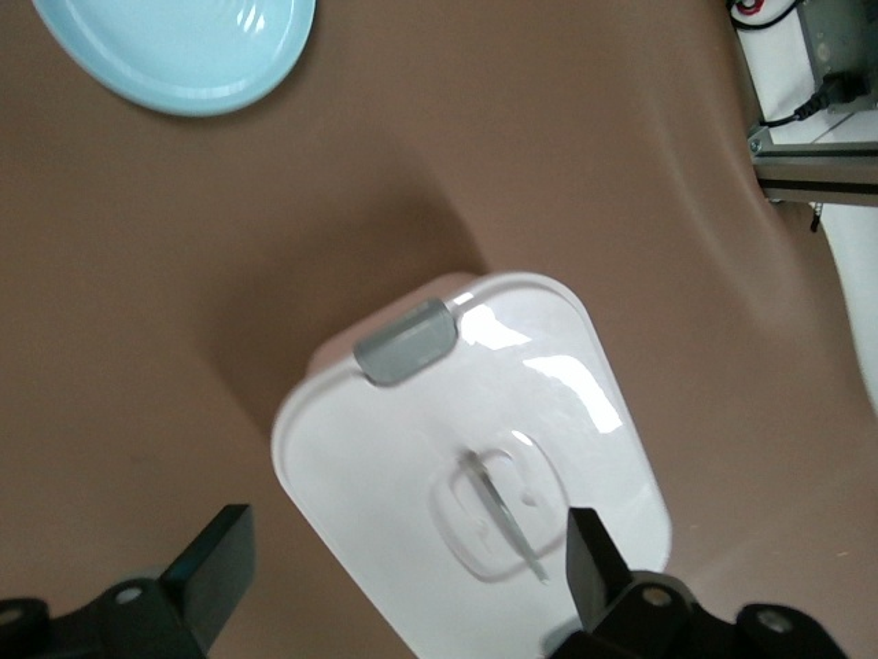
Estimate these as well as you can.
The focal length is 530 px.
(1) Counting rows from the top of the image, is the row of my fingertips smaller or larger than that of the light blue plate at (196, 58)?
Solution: Larger.
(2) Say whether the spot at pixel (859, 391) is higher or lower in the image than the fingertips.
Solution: Higher.
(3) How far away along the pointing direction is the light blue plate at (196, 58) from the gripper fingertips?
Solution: 24.3 cm.
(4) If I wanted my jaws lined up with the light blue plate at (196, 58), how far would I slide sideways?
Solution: Left by 17.0 cm.
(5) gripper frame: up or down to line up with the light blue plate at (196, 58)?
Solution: Up.
